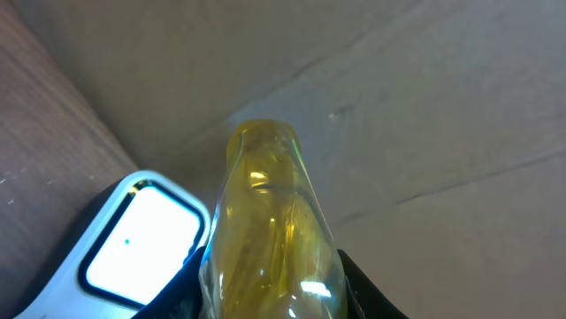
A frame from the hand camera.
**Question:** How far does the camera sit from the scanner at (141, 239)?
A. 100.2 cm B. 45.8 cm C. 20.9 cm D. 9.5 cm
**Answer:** C

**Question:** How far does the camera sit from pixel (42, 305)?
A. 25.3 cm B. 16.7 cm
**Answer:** B

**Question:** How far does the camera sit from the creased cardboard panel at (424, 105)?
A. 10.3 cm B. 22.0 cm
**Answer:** B

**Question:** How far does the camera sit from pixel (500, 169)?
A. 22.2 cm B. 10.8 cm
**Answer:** A

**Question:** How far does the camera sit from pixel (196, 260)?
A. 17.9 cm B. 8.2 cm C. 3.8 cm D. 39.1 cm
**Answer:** B

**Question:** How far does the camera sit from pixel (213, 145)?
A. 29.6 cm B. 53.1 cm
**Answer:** A

